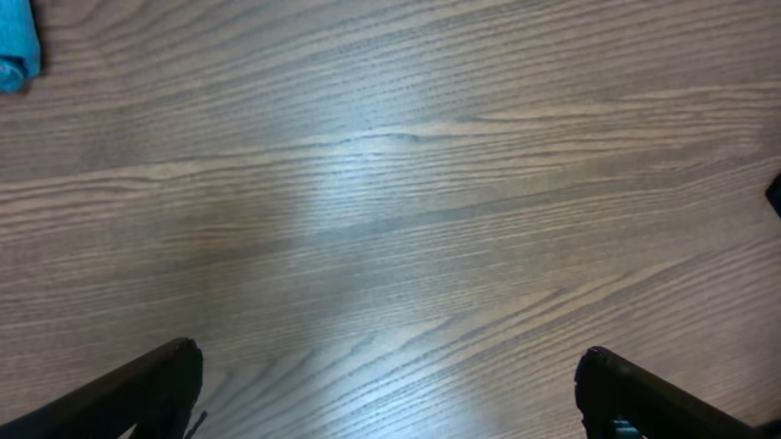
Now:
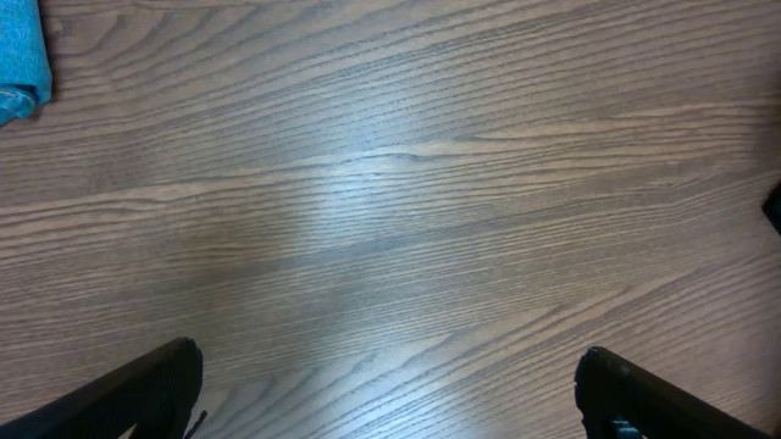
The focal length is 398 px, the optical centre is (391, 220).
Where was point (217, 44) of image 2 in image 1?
[213, 18]
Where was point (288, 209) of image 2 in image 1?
[286, 189]
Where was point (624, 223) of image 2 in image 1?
[626, 207]
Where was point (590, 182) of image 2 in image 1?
[592, 165]
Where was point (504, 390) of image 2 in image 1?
[502, 374]
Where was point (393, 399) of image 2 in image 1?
[391, 381]
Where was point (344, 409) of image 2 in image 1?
[342, 391]
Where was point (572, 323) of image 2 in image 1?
[572, 307]
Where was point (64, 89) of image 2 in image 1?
[53, 63]
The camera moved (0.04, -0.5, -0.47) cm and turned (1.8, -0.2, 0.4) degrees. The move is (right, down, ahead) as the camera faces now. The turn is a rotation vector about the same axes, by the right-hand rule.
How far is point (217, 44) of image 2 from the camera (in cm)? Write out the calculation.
Match in image 1: (213, 18)
Lens distortion: small
With the camera's turn undone = (213, 18) rotated by (-1.8, 0.2, -0.4) degrees = (216, 35)
Parallax in y = 35 - 44 = -9 px, too small to triangulate
Depth ≈ 29.1 cm
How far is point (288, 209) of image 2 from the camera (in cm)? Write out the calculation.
Match in image 1: (286, 189)
Lens distortion: small
With the camera's turn undone = (286, 189) rotated by (-1.8, 0.2, -0.4) degrees = (288, 202)
Parallax in y = 202 - 209 = -7 px, too small to triangulate
Depth ≈ 30.7 cm
